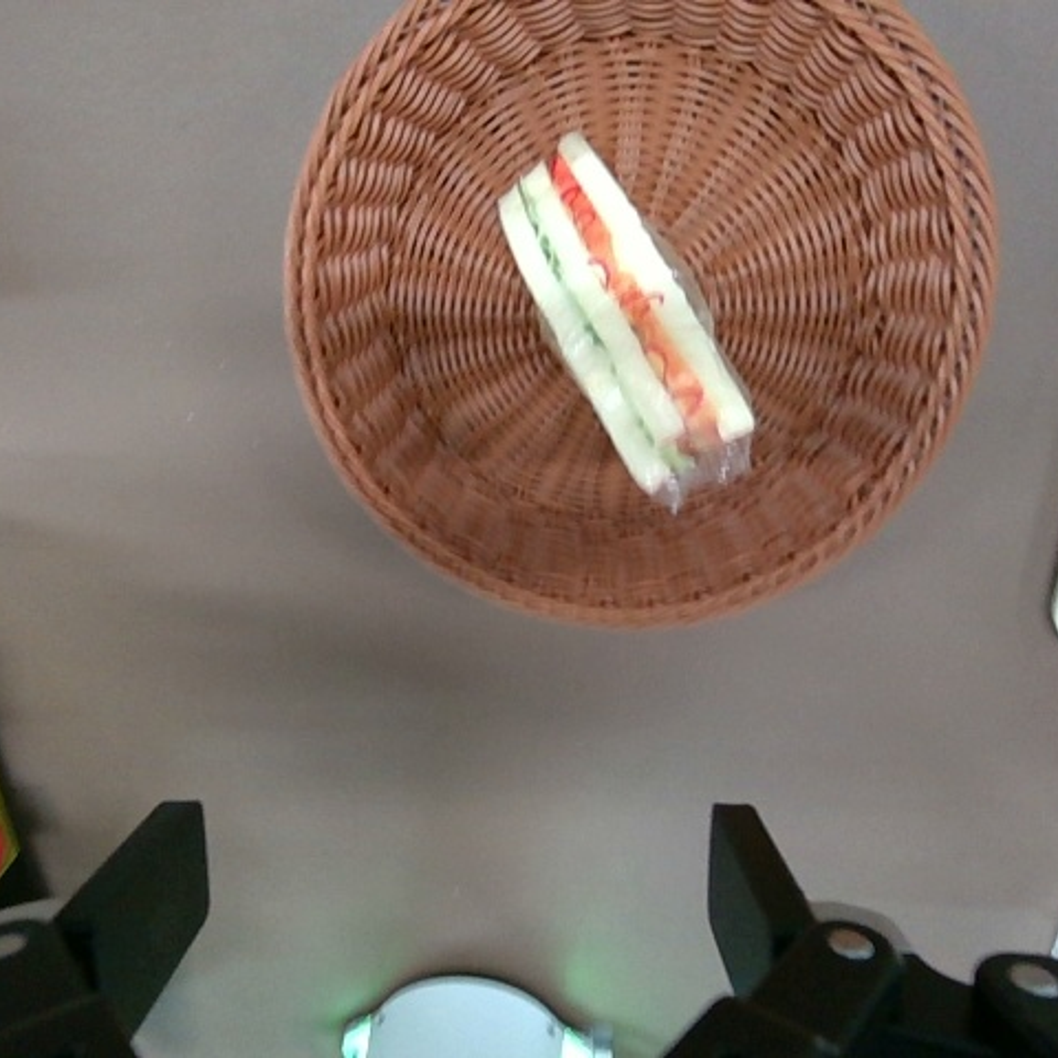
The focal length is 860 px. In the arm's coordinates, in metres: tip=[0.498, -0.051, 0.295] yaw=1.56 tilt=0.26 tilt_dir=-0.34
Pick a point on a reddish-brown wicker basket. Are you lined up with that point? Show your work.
Reddish-brown wicker basket: pixel (794, 137)
Spot straight below the gripper: (546, 418)
Offset right in the picture ≈ 0.106 m
Offset up in the picture ≈ 0.123 m
Picture right, in the arm's axes = (cos(yaw), sin(yaw)) = (cos(1.56), sin(1.56)) = (0.011, 1.000)
Picture up, in the arm's axes = (-sin(yaw), cos(yaw)) = (-1.000, 0.011)
Move = offset right * picture right + offset up * picture up = 0.106 * (0.011, 1.000) + 0.123 * (-1.000, 0.011) = (-0.122, 0.107) m
New position = tip + move = (0.498, -0.051) + (-0.122, 0.107) = (0.376, 0.056) m
Distance to move = sqrt((-0.122)^2 + 0.107^2) = 0.162 m
Lined up (within 0.02 m)? 0.162 >= 0.02, so no
